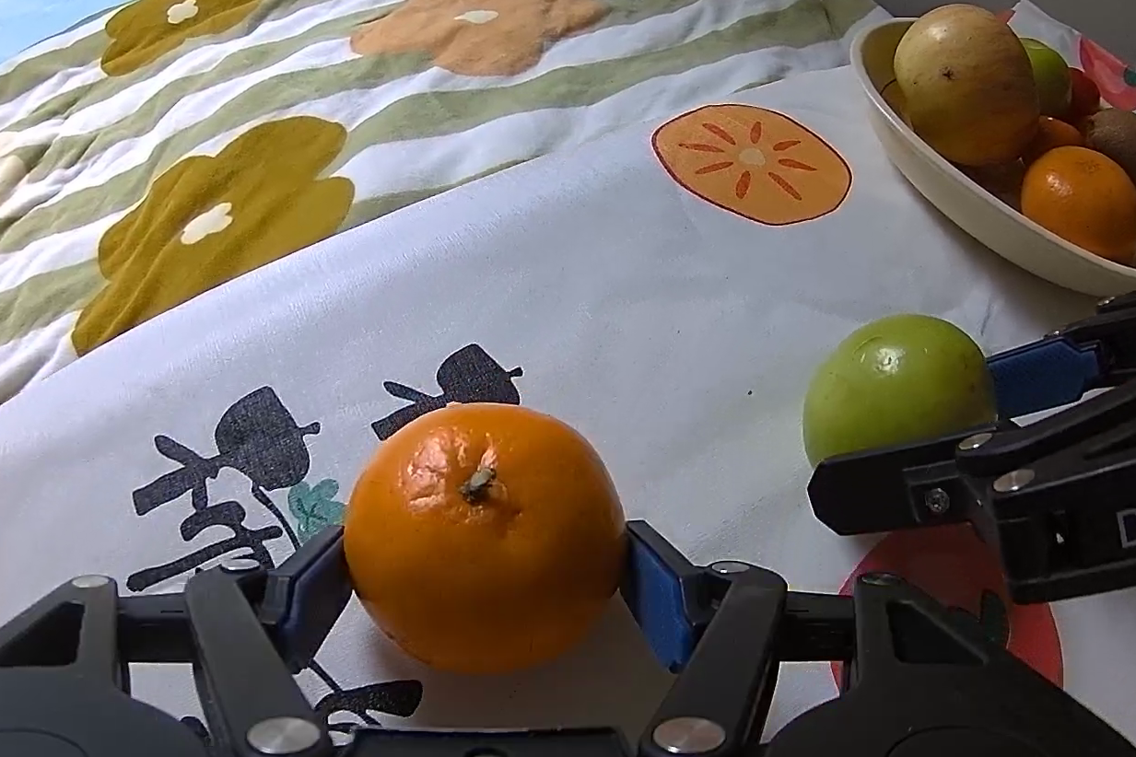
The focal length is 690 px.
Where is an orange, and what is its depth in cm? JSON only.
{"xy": [486, 537], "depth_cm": 12.0}
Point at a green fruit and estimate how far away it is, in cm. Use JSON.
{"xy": [898, 392], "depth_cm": 13.9}
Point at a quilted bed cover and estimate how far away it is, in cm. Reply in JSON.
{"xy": [240, 111], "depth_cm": 64.2}
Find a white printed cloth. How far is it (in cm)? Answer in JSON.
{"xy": [591, 314], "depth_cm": 21.7}
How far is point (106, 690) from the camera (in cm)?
6.3
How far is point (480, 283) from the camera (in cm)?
22.9
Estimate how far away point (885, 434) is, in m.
0.140
